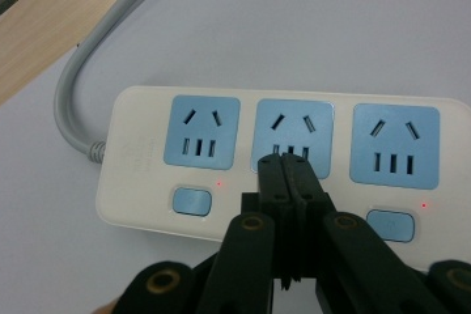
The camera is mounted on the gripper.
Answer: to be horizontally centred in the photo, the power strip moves left.
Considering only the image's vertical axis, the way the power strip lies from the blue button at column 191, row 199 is up.
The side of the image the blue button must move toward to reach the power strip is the right.
